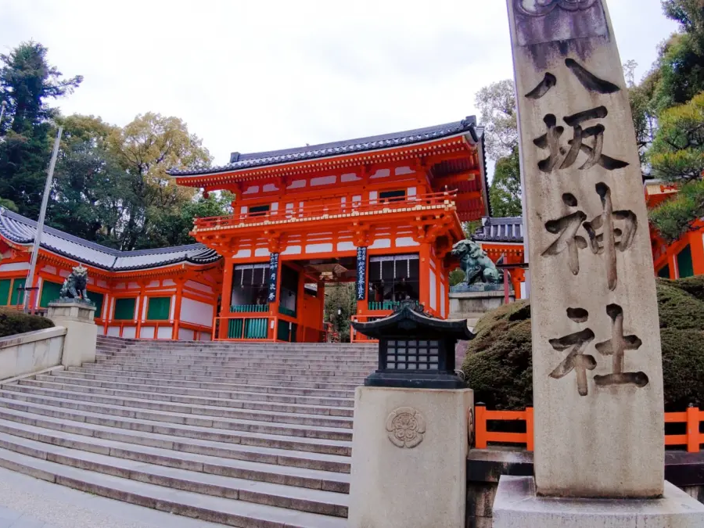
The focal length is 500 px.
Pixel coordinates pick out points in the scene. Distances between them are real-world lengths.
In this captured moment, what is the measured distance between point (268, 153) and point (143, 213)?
12453 mm

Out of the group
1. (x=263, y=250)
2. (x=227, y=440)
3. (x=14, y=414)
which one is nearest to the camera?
(x=227, y=440)

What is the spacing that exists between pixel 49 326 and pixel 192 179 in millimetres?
8975

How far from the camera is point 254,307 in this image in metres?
18.1

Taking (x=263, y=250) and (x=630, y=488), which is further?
(x=263, y=250)

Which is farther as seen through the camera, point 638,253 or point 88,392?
point 88,392

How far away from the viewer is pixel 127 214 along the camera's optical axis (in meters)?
31.4

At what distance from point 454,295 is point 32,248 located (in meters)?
16.5

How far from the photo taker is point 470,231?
31094mm

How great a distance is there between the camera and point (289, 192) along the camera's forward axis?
19700mm

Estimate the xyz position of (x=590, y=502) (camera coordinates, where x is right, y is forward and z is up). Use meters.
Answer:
(1.40, 3.06, -1.41)

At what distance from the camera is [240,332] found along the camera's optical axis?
1787cm

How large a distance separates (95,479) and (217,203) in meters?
26.6

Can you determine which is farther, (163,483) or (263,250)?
(263,250)

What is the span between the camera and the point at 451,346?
15.6ft

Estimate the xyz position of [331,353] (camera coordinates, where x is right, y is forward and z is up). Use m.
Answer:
(-0.54, 12.74, -2.26)

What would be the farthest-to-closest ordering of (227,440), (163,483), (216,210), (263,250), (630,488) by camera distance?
(216,210) > (263,250) > (227,440) > (163,483) > (630,488)

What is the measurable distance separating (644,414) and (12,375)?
41.9ft

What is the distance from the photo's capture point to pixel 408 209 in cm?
1625

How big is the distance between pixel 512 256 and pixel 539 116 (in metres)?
13.5

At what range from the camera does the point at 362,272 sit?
17.1 meters

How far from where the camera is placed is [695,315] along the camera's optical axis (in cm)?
636

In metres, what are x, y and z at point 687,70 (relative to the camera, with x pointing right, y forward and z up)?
(11.21, 17.61, 6.51)
